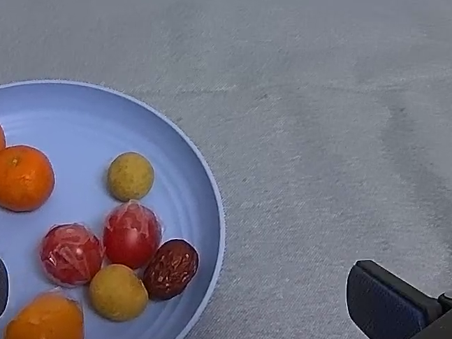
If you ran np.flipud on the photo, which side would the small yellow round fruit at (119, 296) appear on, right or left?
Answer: left
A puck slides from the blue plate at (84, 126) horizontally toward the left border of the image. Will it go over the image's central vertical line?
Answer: no
